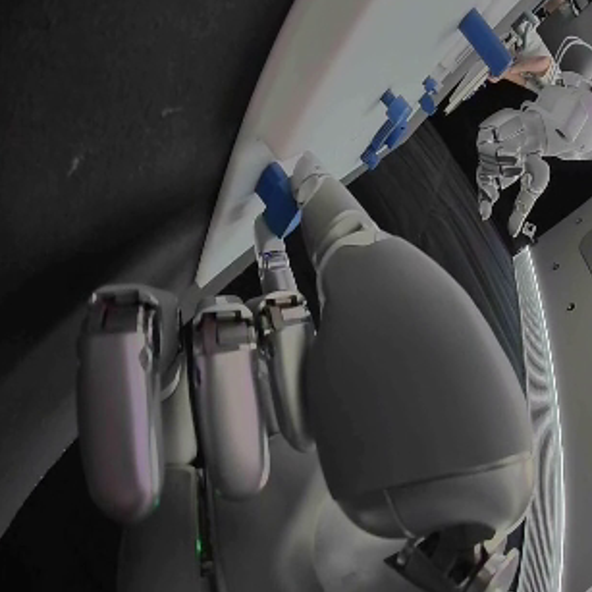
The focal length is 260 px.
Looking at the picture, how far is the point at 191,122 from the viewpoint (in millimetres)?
74

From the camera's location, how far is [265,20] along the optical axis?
60 millimetres

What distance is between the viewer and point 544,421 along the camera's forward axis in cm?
110.6

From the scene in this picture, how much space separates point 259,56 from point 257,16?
15 millimetres

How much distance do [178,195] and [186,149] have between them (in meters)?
0.021

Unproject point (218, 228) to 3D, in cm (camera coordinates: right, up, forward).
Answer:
(-4.4, 3.0, 14.2)

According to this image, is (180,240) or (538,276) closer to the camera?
(180,240)

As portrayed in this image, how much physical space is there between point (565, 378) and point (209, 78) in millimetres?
2223

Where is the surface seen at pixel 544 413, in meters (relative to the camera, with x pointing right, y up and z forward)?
(1.603, -0.679, 1.140)

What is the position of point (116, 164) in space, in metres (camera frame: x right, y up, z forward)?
(-0.052, 0.028, 0.061)

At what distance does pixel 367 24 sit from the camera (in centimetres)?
6.0

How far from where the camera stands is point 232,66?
0.068 metres

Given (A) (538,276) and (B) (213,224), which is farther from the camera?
(A) (538,276)

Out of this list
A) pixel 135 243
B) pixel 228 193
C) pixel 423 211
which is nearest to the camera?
pixel 135 243

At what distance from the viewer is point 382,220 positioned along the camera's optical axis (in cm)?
97.8

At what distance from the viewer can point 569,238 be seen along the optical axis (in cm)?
177.6

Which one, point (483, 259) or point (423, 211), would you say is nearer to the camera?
point (423, 211)

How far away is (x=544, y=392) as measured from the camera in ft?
4.025

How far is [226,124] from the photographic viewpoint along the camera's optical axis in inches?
3.47

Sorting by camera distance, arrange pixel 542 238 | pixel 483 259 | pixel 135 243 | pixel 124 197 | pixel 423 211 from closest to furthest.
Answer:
pixel 124 197, pixel 135 243, pixel 423 211, pixel 483 259, pixel 542 238

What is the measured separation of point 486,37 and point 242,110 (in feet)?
0.493

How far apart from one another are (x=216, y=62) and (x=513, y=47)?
191.3cm

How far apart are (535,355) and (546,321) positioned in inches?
14.35
